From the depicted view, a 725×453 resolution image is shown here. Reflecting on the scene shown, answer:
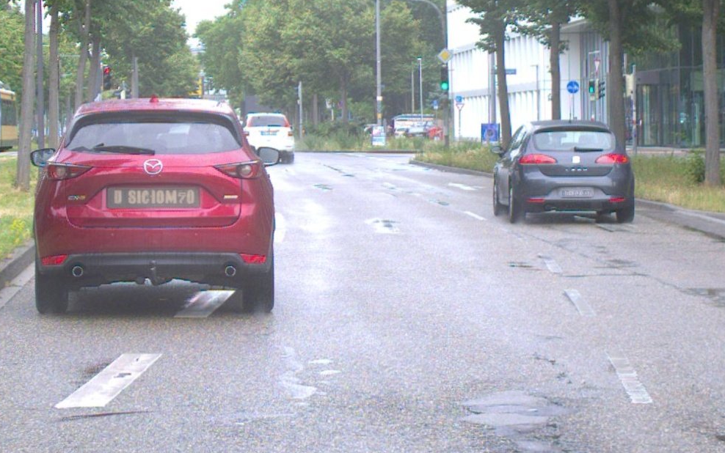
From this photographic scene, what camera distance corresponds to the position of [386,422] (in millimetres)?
12521

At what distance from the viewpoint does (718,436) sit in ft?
40.0

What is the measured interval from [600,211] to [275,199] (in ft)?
54.7

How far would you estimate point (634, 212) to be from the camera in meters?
35.0

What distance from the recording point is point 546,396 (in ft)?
45.1

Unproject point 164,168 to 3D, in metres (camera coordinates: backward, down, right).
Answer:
(-18.04, -0.41, -1.42)

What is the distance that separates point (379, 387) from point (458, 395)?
23.4 inches

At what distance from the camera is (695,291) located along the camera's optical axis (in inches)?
867

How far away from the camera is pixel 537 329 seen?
17.9 meters

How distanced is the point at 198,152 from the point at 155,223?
1.98ft

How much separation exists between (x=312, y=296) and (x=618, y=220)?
1402 centimetres

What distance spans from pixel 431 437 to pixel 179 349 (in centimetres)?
470

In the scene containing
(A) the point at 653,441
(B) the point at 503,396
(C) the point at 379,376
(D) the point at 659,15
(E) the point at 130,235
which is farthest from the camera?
(D) the point at 659,15

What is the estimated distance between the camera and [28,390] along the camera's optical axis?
14069mm

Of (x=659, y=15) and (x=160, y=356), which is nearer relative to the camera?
(x=160, y=356)

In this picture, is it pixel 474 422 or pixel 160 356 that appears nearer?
pixel 474 422

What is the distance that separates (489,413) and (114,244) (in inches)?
224

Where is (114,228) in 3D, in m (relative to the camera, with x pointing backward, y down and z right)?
(-18.08, 0.01, -1.78)

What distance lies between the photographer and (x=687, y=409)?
13.1m

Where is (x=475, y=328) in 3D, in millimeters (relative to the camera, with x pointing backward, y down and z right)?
(-18166, 730, 813)

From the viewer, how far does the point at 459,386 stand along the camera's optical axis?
14160 mm

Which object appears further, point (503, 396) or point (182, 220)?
point (182, 220)

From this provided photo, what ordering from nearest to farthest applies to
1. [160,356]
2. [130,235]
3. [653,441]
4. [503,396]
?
[653,441]
[503,396]
[160,356]
[130,235]
